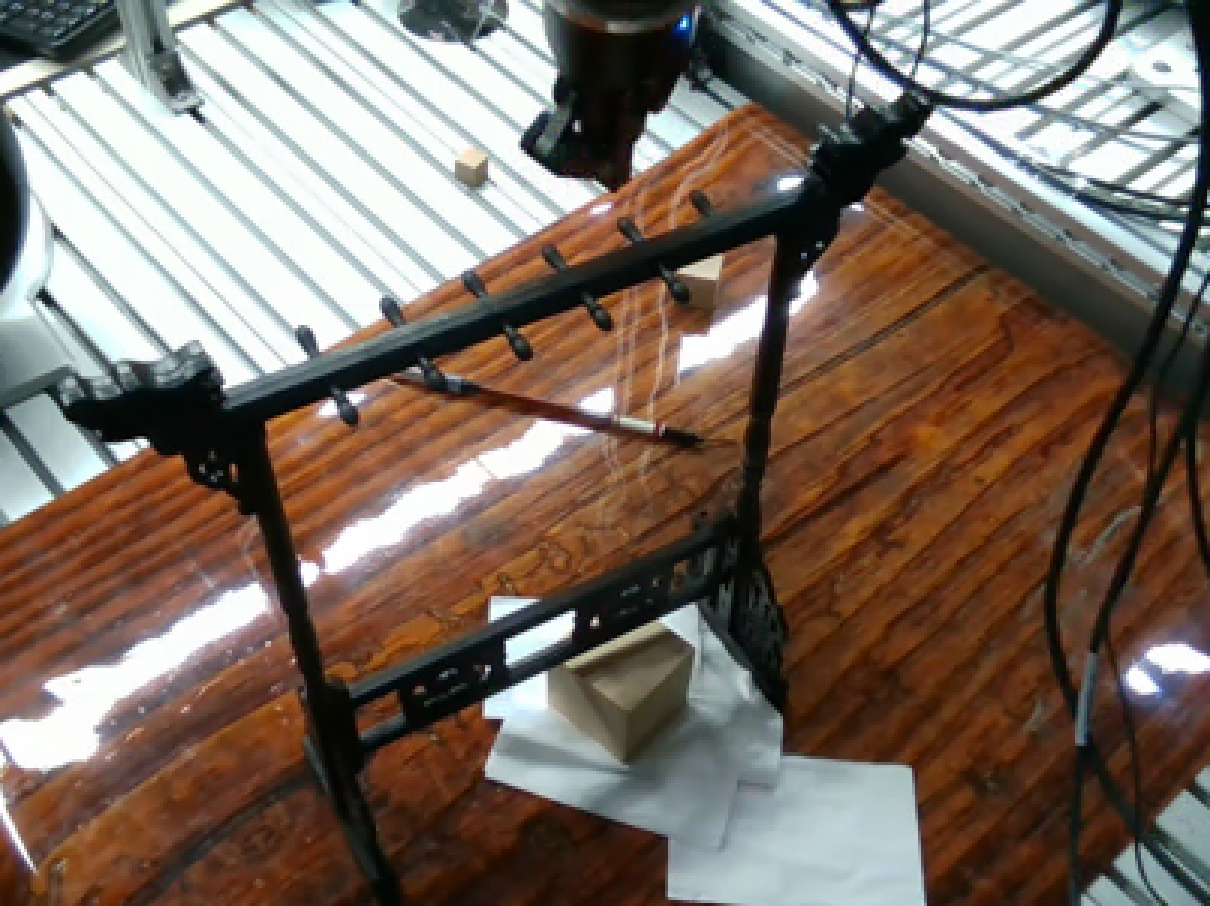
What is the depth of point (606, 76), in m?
0.661
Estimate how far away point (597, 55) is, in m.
0.649
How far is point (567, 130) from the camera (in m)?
0.701
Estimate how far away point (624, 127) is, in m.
0.724
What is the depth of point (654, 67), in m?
0.659
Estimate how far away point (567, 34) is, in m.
0.649
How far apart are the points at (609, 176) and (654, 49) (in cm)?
13.5
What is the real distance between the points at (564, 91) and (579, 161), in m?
0.040
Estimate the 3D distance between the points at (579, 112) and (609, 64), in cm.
3.9
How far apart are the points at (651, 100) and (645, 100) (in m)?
0.006
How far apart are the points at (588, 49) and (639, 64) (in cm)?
2.5
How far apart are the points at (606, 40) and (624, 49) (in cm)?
1.0
